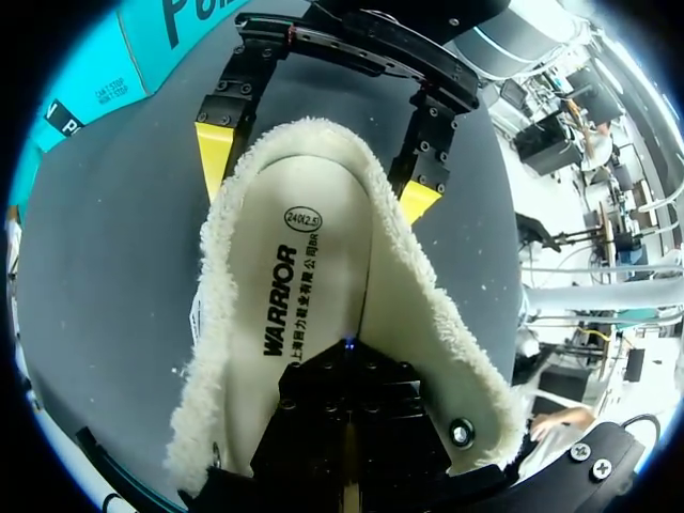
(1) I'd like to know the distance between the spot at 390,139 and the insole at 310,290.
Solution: 5.1 inches
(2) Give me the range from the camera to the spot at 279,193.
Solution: 3.8 inches
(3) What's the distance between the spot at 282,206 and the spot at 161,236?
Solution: 3.2 inches
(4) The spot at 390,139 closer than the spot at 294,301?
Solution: no
